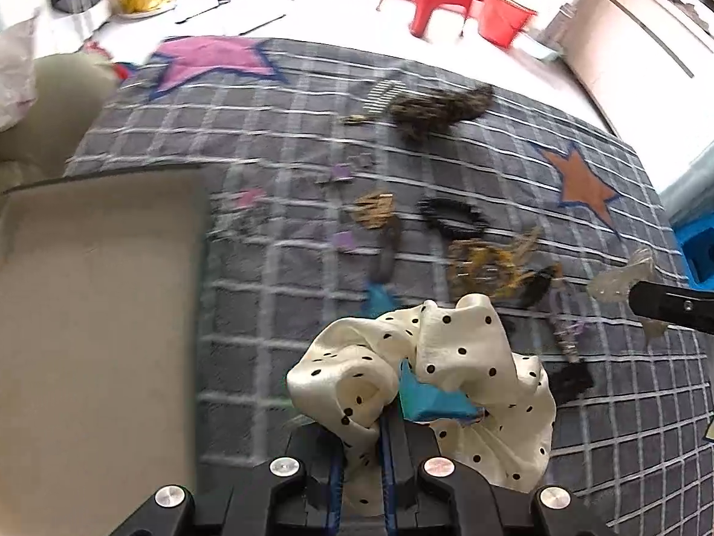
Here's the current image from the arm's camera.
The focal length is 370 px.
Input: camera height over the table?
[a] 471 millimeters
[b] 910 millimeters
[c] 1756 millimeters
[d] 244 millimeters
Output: [d] 244 millimeters
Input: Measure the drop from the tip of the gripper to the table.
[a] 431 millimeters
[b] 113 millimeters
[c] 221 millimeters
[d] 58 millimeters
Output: [b] 113 millimeters
